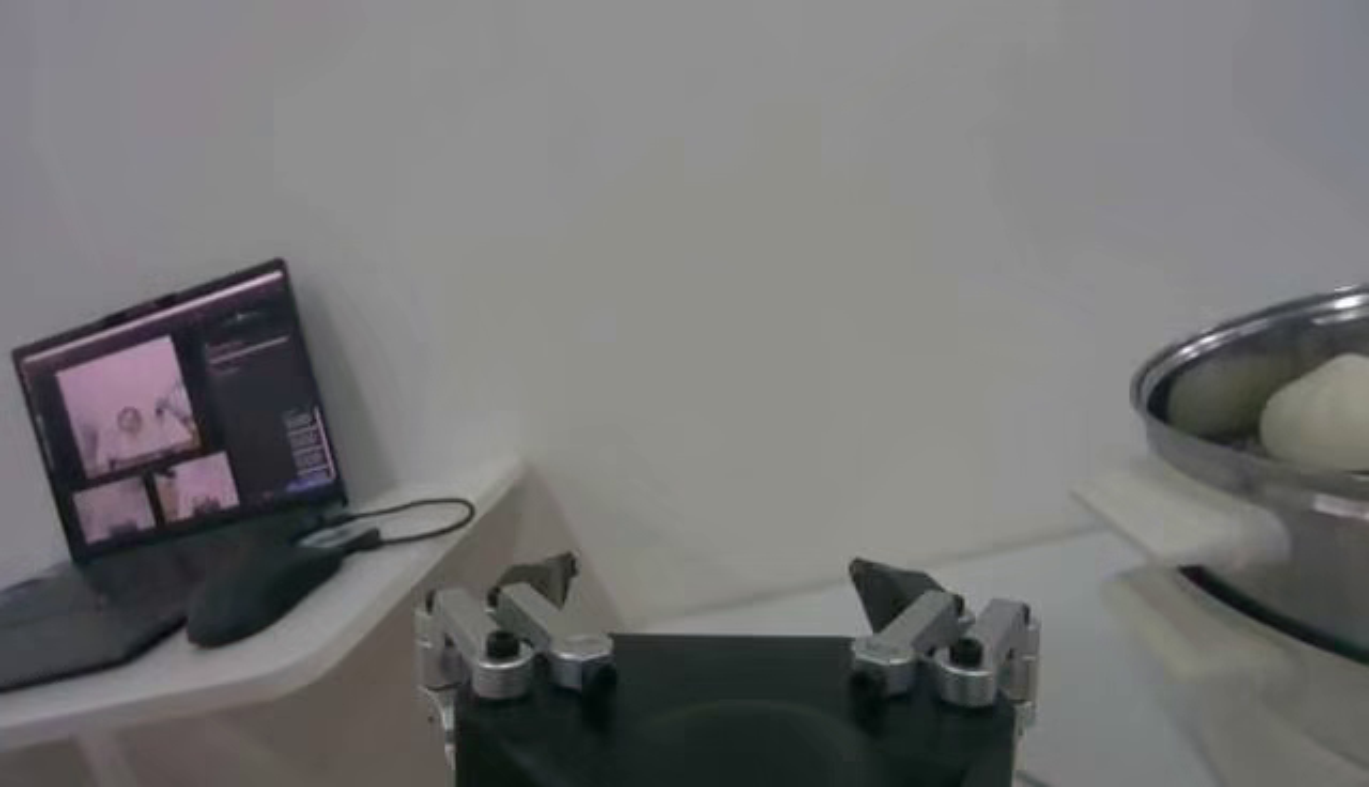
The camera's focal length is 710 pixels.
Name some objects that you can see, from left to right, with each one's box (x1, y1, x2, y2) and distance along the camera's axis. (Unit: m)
black laptop: [0, 261, 344, 689], 0.738 m
black computer mouse: [186, 543, 349, 648], 0.456 m
metal steamer pot: [1132, 284, 1369, 663], 0.412 m
white steamed bun: [1260, 355, 1369, 470], 0.374 m

